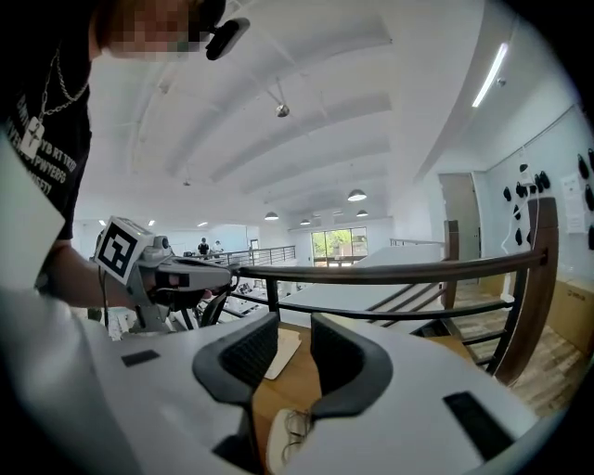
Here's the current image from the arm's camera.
Question: What's the range from the camera to the railing at (399,271) in m? A rough figure will do.
Answer: 0.5

Question: Tell me how much more distant the spot at pixel (342,231) is than the spot at pixel (193,155). Use m. A rough figure will do.
Answer: 3.2

Question: Give me the range from the camera to the spot at pixel (235,184). Use m. A rough figure will do.
Answer: 4.6

Question: Checking: how far is the spot at pixel (324,209) from my camera right now in m? A rough figure will do.
Answer: 5.9

Question: From where the camera stands, is the spot at pixel (300,153) or the spot at pixel (296,122) closer?
Answer: spot at pixel (296,122)

Question: Please compute the straight-line distance between the railing at (399,271) and the spot at pixel (324,209). Use m. A rough figure will do.
Answer: 5.7

Question: Please report the distance between the lens and the spot at pixel (353,279). Use m. A rough figure will do.
Answer: 0.6

Question: The spot at pixel (193,155) and the spot at pixel (235,184): distance in m? A rough figure will do.
Answer: 1.9

